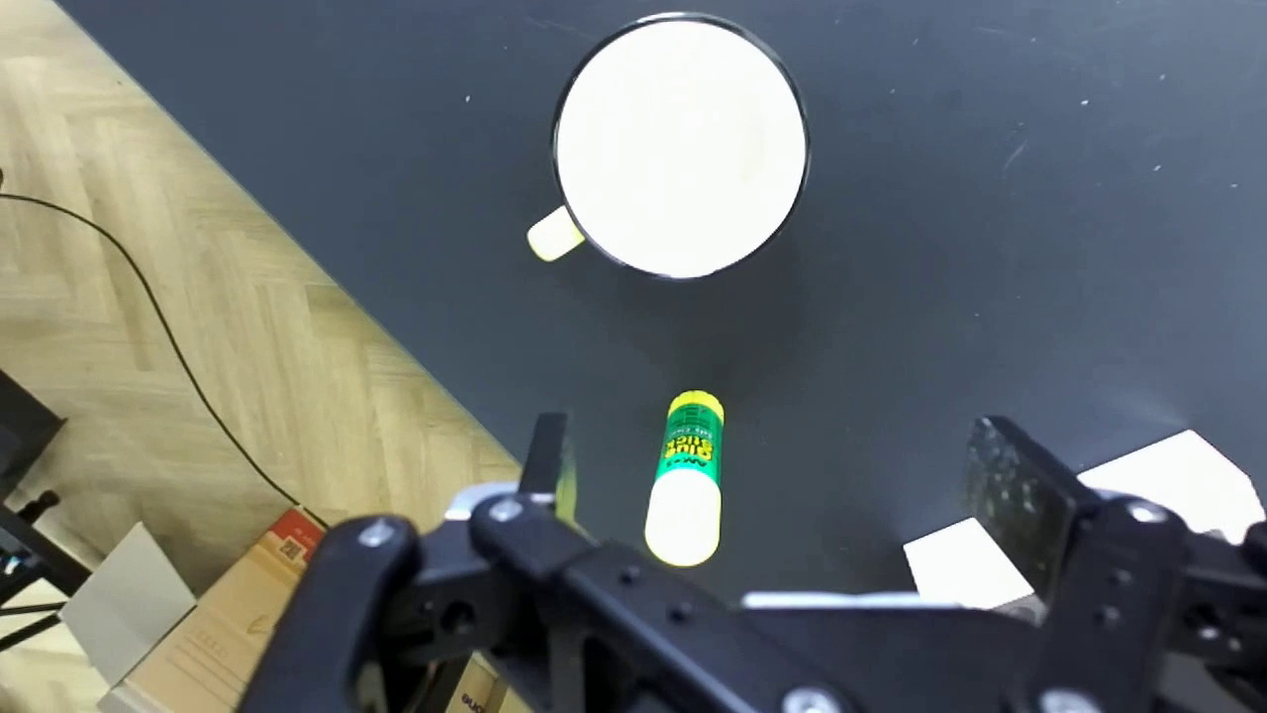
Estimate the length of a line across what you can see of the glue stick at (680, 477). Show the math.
Real span ≈ 2.8 cm
Edges: (655, 476), (719, 480)
Span in pixels = sqrt((719 - 655)^2 + (480 - 476)^2) = 64 px
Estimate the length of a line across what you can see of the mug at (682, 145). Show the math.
Real span ≈ 9.3 cm
Edges: (553, 127), (808, 163)
Span in pixels = sqrt((808 - 553)^2 + (163 - 127)^2) = 258 px
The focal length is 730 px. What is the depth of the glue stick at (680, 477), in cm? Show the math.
Distance from the camera = focal length * real span / span in pixels = 730 * 2.8 / 64 = 31.9 cm
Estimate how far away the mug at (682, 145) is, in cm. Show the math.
Distance from the camera = focal length * real span / span in pixels = 730 * 9.3 / 258 = 26.3 cm
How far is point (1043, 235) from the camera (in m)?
0.341
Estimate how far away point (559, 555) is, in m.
0.100
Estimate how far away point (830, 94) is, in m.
0.330
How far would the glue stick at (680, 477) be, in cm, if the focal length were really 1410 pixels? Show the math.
Distance from the camera = focal length * real span / span in pixels = 1410 * 2.8 / 64 = 61.7 cm
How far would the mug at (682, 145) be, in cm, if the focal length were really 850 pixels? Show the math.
Distance from the camera = focal length * real span / span in pixels = 850 * 9.3 / 258 = 30.6 cm
